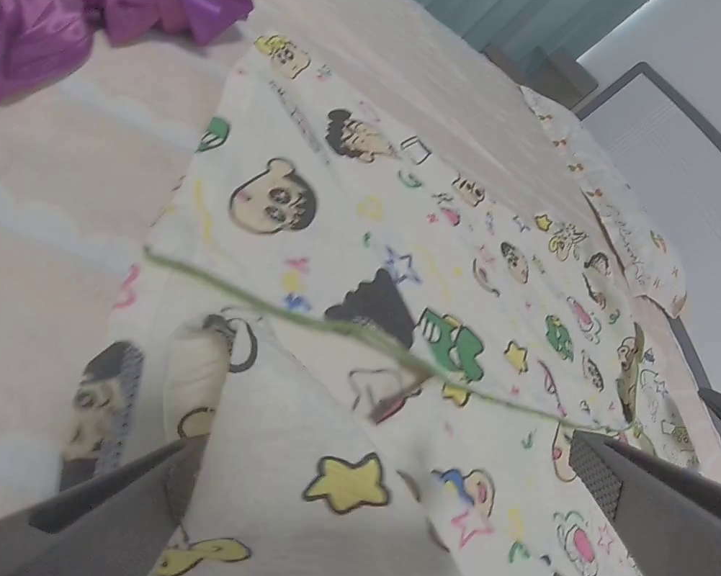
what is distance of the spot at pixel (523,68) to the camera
144.5 centimeters
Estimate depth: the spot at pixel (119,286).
12.1 centimeters
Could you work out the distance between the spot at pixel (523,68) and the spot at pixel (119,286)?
186.1 centimeters
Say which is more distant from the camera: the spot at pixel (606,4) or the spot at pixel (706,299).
The spot at pixel (606,4)
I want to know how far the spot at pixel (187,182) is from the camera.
15.4 centimeters
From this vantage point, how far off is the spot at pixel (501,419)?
19.3 centimeters
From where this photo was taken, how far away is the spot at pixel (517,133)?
67.4 centimeters
